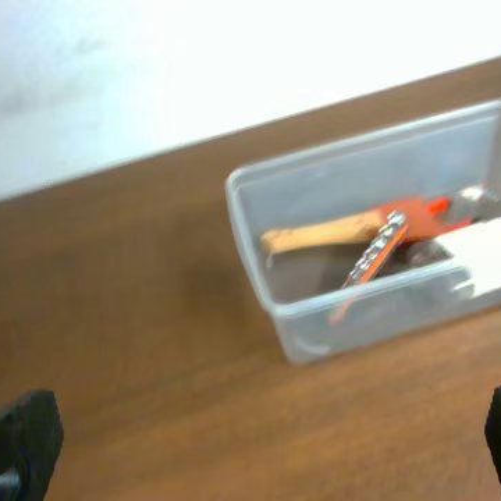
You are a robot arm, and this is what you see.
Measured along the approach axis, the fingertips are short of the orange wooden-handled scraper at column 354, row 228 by 36 centimeters.
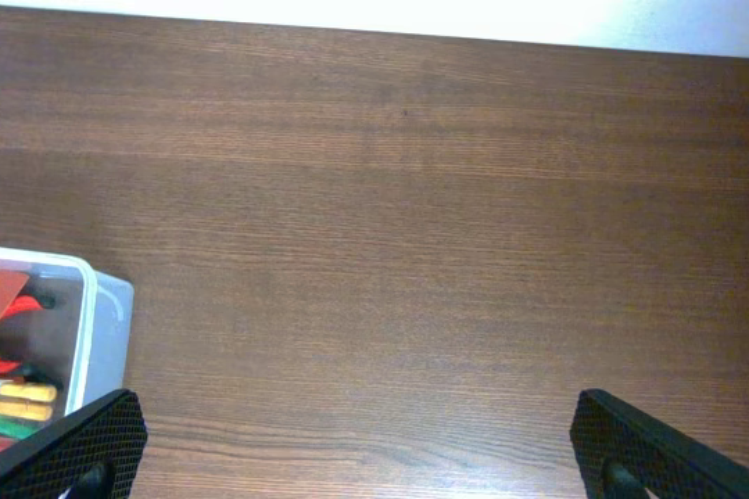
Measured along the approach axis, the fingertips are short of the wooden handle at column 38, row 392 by 21 centimeters.
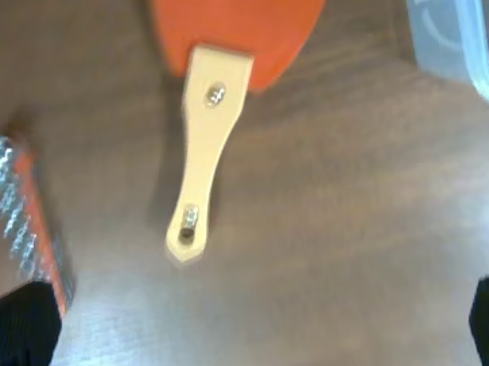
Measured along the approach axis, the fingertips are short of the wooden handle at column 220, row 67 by 17 centimeters.
